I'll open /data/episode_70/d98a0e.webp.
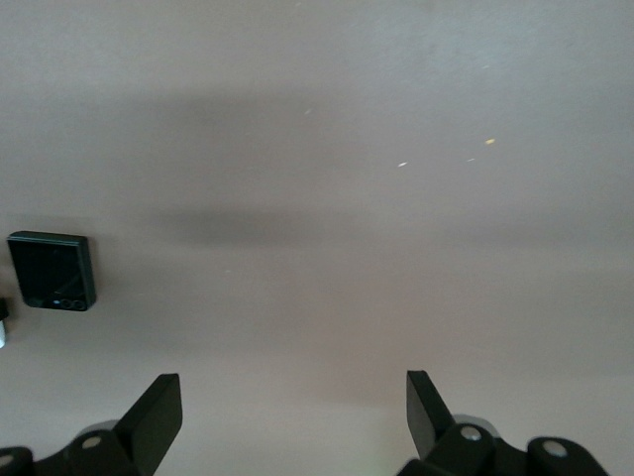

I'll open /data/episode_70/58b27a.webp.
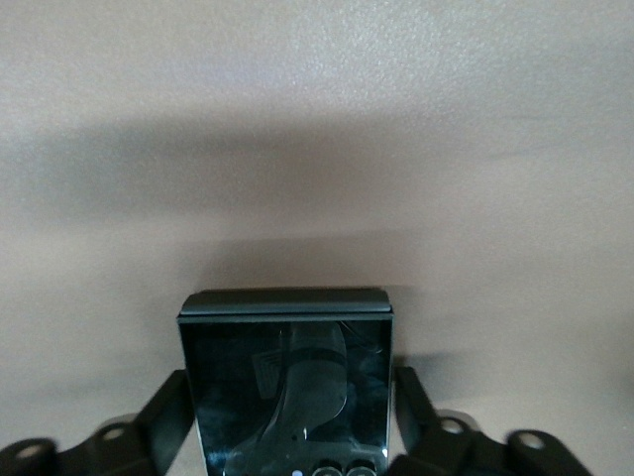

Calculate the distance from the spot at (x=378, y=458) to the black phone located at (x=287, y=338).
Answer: 5.9 cm
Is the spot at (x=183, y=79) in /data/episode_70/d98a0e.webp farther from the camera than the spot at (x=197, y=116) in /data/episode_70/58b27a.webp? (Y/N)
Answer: Y
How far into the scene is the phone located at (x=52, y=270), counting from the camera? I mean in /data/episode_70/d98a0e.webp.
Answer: 39.3 cm
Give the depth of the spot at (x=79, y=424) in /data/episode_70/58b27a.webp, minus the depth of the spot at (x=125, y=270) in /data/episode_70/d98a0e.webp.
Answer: -24.6 cm
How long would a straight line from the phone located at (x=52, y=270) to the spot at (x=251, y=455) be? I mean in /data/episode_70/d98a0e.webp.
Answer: 33.8 cm
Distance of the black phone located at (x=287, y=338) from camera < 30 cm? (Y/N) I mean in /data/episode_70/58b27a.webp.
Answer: Y
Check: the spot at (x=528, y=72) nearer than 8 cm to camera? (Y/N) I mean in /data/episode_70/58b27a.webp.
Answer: N
